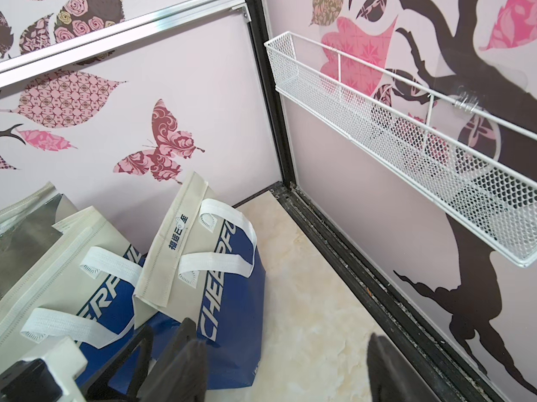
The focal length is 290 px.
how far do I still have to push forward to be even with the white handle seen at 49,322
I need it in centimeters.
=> Roughly 17.6 cm
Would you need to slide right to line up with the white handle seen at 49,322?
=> Nope
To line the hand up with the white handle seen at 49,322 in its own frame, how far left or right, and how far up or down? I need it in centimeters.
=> 28.3 cm left, 19.6 cm down
